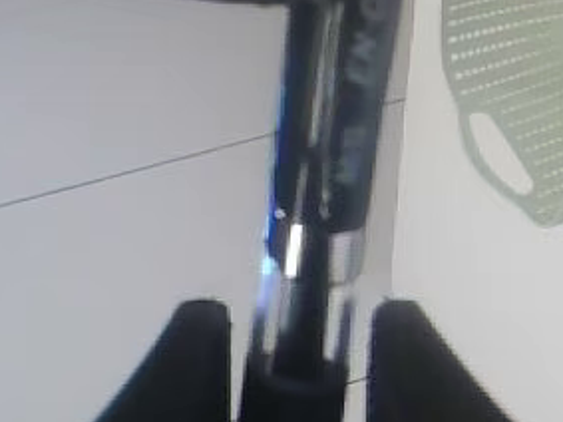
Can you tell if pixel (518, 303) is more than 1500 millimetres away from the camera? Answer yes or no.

No.

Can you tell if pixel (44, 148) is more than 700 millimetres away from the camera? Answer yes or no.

Yes.

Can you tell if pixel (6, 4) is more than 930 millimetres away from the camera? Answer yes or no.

Yes.

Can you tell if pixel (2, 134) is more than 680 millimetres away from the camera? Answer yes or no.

Yes.

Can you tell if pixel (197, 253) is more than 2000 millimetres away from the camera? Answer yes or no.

No.

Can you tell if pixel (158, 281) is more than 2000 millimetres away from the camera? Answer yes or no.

No.

